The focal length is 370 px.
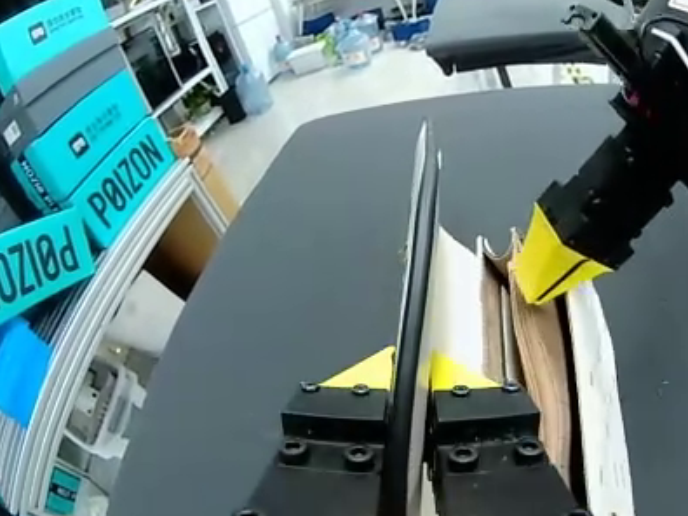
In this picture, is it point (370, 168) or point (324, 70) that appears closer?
point (370, 168)

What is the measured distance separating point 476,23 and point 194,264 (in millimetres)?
1222

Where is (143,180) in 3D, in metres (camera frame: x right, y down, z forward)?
(-0.544, -0.188, 0.867)

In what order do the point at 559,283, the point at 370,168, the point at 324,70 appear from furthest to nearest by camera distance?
the point at 324,70 → the point at 370,168 → the point at 559,283

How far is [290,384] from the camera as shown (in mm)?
353

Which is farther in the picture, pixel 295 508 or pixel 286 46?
pixel 286 46

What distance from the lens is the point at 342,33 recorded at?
3.584 meters

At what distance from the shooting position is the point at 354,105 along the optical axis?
2.879 meters

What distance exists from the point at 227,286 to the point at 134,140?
0.635 metres

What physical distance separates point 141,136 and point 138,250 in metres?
0.311

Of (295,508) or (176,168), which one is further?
(176,168)

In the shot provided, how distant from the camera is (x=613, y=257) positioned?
137 mm

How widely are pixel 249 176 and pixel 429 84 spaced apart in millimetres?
1607

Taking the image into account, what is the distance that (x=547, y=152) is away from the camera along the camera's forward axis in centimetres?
44.1

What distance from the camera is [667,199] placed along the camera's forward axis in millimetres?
115

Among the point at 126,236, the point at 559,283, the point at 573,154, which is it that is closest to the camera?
the point at 559,283

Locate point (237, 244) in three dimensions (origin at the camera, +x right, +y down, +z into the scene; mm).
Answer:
(-162, -17, 546)

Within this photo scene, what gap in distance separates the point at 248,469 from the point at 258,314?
185 millimetres

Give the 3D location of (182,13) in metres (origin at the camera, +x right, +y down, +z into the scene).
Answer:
(-1.849, -2.455, 2.990)

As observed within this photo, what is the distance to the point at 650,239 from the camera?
0.292 metres

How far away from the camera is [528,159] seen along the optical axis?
447mm

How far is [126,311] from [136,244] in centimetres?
43.4

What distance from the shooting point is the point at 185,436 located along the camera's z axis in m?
0.348
